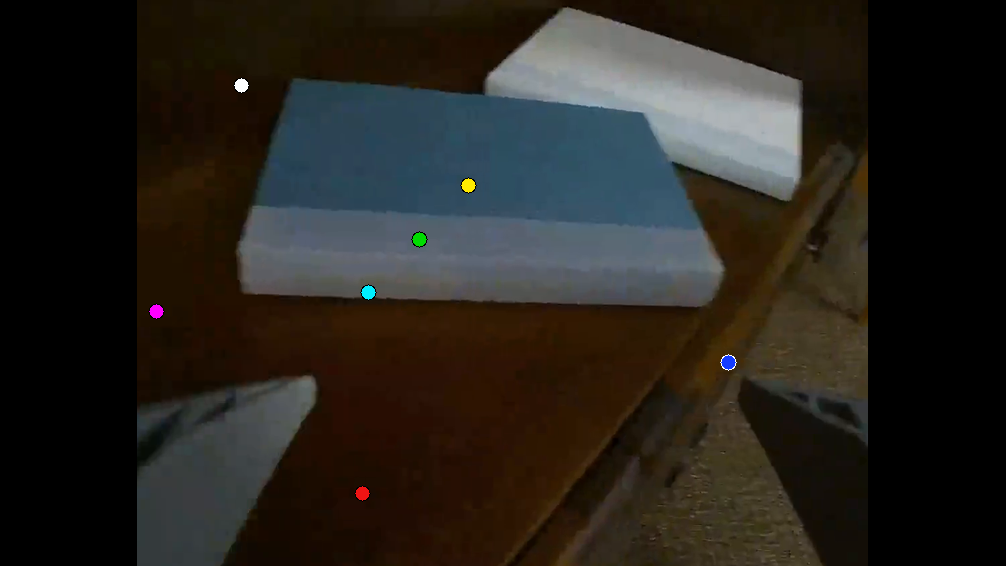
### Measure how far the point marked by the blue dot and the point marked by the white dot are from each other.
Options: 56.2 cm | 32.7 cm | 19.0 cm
32.7 cm

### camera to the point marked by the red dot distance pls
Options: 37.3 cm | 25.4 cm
25.4 cm

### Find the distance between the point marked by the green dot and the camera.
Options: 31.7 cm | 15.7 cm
31.7 cm

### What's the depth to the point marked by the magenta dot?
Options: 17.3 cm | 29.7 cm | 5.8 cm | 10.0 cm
29.7 cm

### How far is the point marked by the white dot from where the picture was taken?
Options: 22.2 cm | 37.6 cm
37.6 cm

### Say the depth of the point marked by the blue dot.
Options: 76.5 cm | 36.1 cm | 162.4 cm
36.1 cm

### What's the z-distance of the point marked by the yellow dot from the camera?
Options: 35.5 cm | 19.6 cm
35.5 cm

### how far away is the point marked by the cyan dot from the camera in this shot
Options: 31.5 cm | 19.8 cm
31.5 cm

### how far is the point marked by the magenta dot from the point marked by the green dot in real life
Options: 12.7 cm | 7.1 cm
12.7 cm

